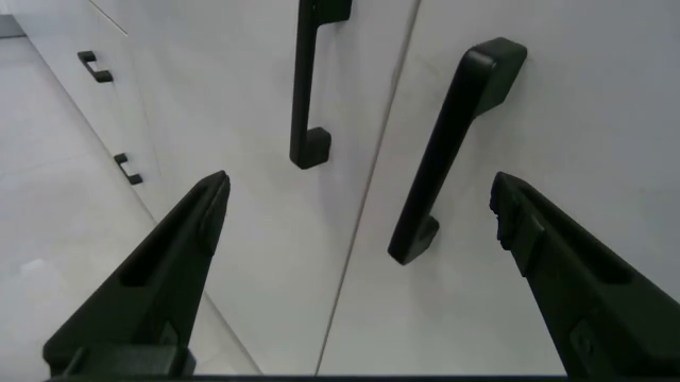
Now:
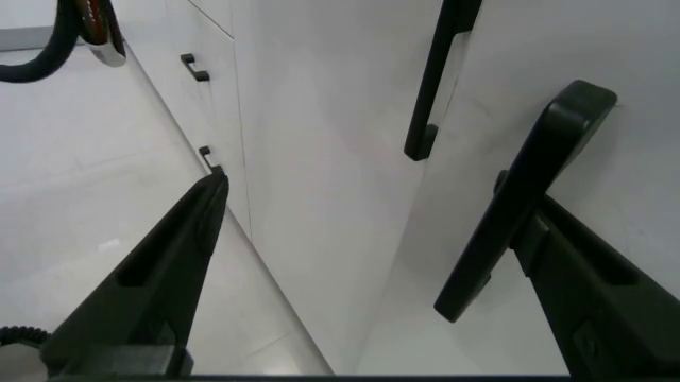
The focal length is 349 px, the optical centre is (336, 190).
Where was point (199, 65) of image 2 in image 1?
[100, 64]
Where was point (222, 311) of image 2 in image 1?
hidden
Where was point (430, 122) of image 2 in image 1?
[311, 125]
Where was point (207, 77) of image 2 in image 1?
[110, 78]
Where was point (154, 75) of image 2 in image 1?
[62, 76]
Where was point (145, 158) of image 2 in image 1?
[56, 169]
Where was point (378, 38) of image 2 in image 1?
[257, 32]
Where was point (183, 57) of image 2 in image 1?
[81, 55]
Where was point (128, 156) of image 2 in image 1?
[35, 168]
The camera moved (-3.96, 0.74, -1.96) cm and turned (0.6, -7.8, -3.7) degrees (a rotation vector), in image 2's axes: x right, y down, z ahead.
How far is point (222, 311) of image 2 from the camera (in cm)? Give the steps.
Match in image 1: hidden, so can't triangulate
Depth ~ 73.3 cm
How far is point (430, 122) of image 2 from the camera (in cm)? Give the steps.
Match in image 1: (311, 125)
Lens distortion: small
Corrected for the turn = (311, 125) rotated by (-0.6, 7.8, 3.7) degrees = (363, 129)
Disparity in x = 363 - 430 = -67 px
Pixels from centre = 363 - 336 = 27 px
Depth = (focal length * move right - pixels from centre * move ahead) / disparity = (349 * (-3.96) - 27 * (-1.96)) / (-67) = (-1382.04 - (-52.92)) / (-67) = -1329.12 / (-67) = 19.8 cm
